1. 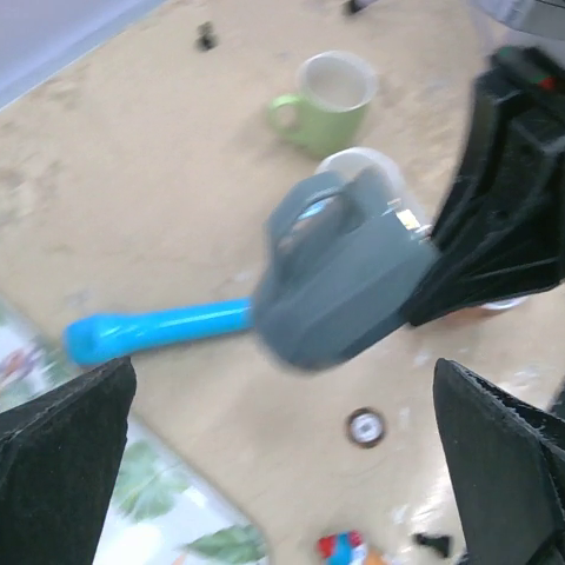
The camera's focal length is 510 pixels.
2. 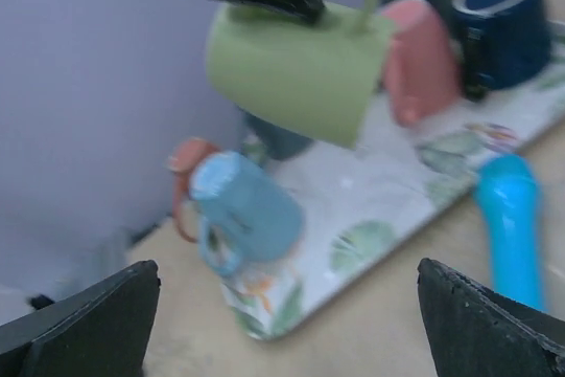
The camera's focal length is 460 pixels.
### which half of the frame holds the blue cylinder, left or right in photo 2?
right

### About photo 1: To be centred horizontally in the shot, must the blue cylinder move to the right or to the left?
right

